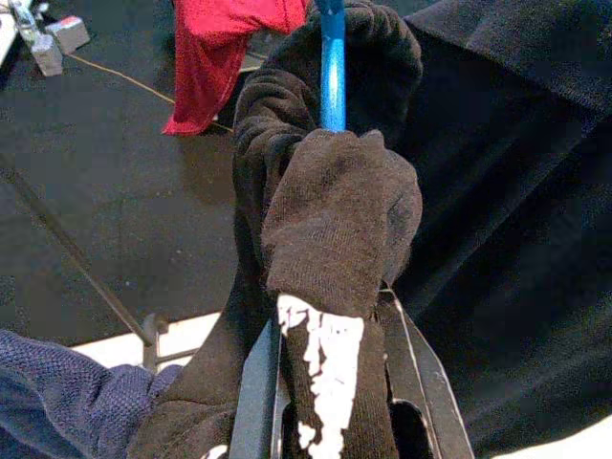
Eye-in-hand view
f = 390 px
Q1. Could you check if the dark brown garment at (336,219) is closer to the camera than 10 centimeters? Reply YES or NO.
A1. YES

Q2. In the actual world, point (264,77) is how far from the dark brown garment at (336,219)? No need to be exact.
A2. 10 centimeters

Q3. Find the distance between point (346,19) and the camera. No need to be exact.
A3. 15 centimeters

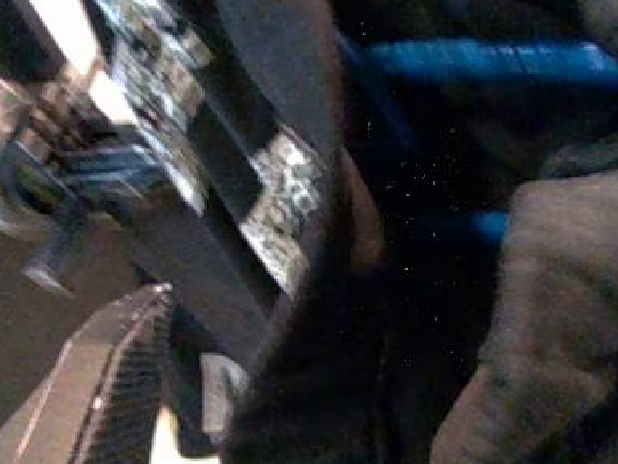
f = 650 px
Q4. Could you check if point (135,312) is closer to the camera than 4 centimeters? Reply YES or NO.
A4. NO

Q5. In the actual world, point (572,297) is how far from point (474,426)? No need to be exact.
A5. 2 centimeters

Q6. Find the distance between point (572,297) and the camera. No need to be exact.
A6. 8 centimeters

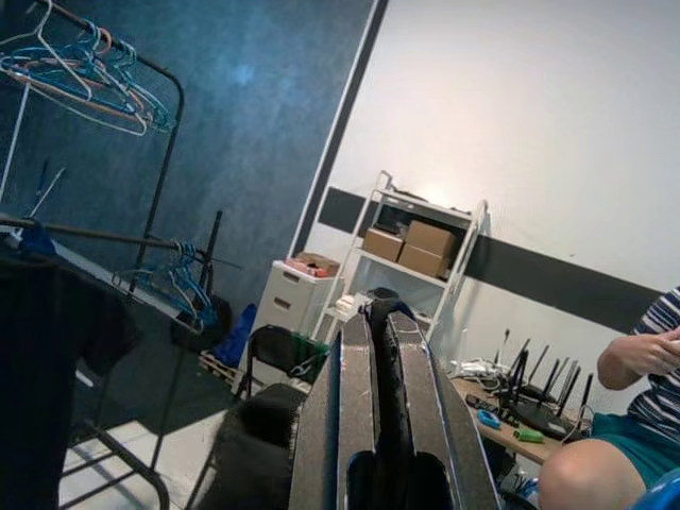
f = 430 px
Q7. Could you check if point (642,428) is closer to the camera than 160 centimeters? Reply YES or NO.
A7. YES

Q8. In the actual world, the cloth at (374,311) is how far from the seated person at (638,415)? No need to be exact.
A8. 131 centimeters

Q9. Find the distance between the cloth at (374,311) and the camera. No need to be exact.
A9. 10 centimeters

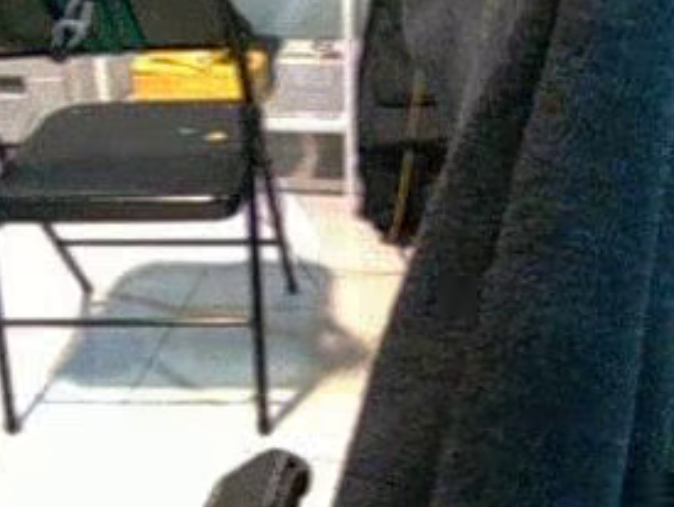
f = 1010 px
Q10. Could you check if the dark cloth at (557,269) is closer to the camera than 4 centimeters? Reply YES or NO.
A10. NO

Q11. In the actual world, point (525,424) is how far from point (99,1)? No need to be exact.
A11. 123 centimeters

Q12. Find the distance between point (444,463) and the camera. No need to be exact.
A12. 7 centimeters

